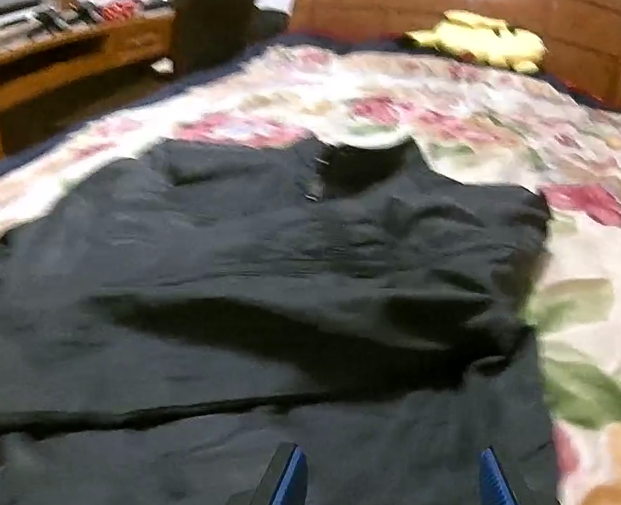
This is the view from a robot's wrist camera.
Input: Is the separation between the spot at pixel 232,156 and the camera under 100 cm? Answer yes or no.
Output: Yes
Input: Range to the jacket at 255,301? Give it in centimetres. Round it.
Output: 22 cm
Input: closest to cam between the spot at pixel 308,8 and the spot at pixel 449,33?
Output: The spot at pixel 449,33
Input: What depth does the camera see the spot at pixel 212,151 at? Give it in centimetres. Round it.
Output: 52 cm
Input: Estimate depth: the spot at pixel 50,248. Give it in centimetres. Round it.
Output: 37 cm
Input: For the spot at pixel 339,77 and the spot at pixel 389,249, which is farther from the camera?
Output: The spot at pixel 339,77
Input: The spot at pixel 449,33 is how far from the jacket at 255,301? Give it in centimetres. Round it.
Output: 142 cm
